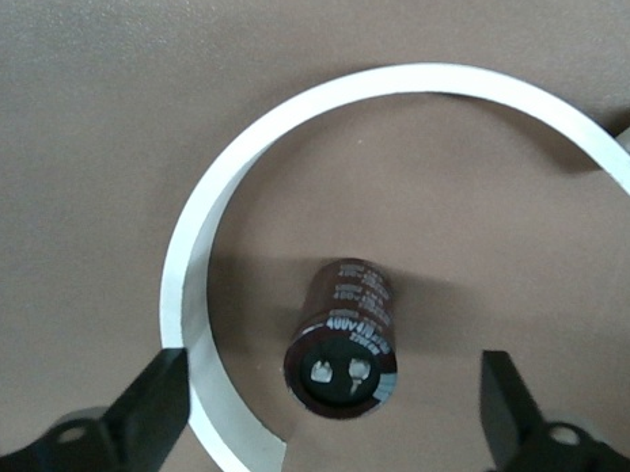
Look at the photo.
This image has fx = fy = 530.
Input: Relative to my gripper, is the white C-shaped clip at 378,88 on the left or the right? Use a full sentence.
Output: To bring the tool in line with the white C-shaped clip at 378,88, nudge it right.
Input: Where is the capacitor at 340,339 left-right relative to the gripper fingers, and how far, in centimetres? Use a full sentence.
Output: Relative to the jaws, the side-to-side position of the capacitor at 340,339 is 0.3 cm to the right.
